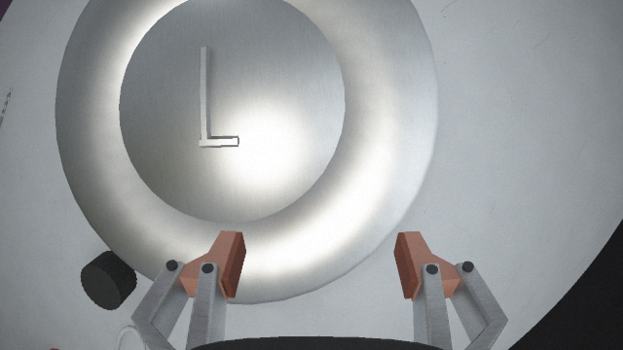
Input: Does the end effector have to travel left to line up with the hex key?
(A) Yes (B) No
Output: (A) Yes
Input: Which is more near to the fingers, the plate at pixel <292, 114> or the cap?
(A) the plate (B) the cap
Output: (A) the plate
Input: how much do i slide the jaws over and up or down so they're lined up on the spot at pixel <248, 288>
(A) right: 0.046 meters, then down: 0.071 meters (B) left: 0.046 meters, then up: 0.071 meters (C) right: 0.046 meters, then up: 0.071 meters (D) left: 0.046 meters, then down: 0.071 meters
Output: (D) left: 0.046 meters, then down: 0.071 meters
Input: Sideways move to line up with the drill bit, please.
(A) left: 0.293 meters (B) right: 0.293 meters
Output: (A) left: 0.293 meters
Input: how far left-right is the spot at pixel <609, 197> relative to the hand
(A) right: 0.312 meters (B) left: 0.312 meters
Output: (A) right: 0.312 meters
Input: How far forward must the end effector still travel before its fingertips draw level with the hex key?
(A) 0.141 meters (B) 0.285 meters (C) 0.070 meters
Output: (C) 0.070 meters
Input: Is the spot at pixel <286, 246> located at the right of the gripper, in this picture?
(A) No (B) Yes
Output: (A) No
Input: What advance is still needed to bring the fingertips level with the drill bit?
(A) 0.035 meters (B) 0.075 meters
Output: (B) 0.075 meters
